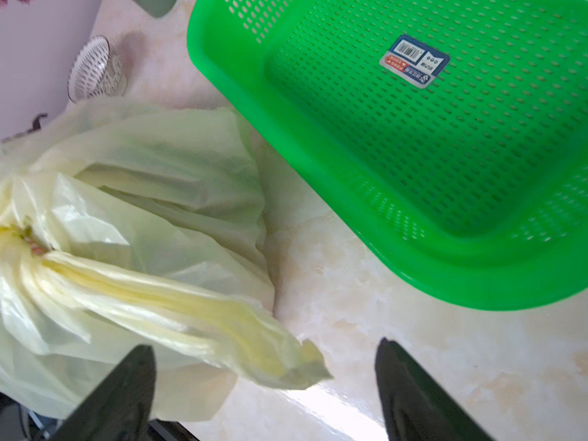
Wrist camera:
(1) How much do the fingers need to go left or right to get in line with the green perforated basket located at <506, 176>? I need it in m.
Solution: right: 0.183 meters
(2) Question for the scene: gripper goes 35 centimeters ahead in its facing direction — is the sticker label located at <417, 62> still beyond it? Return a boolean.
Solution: false
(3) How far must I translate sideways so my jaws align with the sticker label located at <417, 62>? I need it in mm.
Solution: right: 142 millimeters
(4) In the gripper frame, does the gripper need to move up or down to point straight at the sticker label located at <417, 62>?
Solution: up
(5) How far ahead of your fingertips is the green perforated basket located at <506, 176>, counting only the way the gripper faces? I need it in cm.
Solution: 15.2 centimeters
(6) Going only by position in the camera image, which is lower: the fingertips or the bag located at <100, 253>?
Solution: the fingertips
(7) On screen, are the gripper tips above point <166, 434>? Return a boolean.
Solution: true
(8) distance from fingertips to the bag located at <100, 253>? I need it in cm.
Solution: 12.0 centimeters
